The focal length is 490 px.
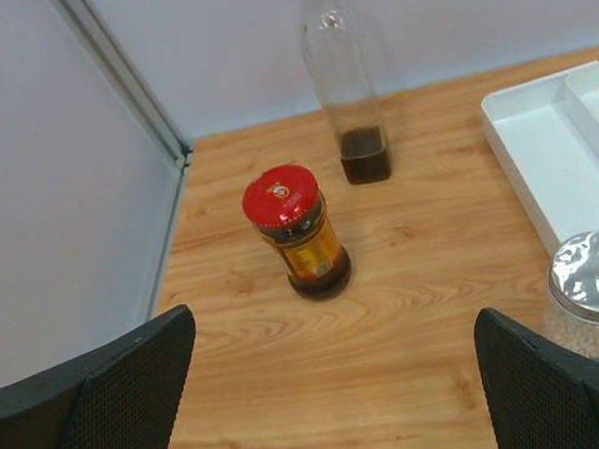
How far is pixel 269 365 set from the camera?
47.2cm

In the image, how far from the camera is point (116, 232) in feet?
2.028

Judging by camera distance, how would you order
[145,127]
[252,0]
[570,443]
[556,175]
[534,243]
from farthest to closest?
[145,127] → [252,0] → [556,175] → [534,243] → [570,443]

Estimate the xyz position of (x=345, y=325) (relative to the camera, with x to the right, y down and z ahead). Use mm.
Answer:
(45, 98, 472)

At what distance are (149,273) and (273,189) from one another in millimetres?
300

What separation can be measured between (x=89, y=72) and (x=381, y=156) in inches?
14.82

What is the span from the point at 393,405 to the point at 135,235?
403mm

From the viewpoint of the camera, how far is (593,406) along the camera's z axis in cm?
7.6

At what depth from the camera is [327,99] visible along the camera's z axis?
49.3 cm

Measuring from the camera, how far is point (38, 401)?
79mm

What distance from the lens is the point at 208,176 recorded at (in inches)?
27.01

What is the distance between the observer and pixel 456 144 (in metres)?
0.573

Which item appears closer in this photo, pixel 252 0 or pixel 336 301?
pixel 336 301

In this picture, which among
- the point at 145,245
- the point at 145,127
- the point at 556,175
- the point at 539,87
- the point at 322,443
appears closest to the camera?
the point at 322,443

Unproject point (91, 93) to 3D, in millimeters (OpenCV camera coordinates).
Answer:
(-253, -159, 628)

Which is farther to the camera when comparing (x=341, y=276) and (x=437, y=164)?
(x=437, y=164)

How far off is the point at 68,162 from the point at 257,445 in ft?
1.205

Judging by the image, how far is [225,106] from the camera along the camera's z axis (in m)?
0.726

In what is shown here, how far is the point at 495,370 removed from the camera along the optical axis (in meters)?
0.125

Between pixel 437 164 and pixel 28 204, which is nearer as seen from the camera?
pixel 28 204

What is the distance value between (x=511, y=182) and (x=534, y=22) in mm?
244

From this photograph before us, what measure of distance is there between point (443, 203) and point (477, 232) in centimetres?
5.4

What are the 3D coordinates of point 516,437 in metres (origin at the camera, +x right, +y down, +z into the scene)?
(0.051, 0.050, 0.109)
